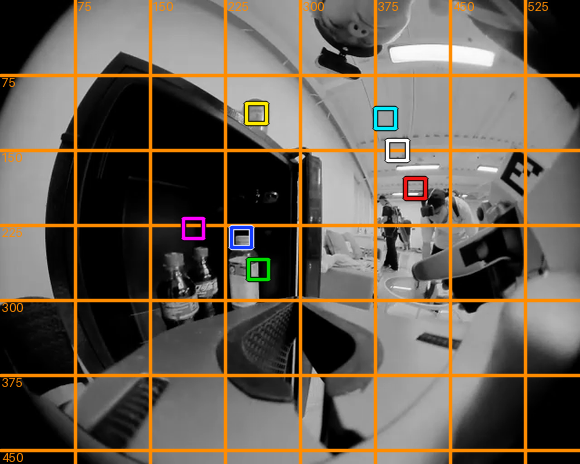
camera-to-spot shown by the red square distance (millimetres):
4028
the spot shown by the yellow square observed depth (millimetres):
228
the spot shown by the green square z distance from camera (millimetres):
341
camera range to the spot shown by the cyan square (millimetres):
1721
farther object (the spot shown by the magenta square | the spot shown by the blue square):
spot shown by the magenta square
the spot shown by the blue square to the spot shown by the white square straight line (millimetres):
3993
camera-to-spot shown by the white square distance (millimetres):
2552
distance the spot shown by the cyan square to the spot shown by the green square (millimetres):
3043
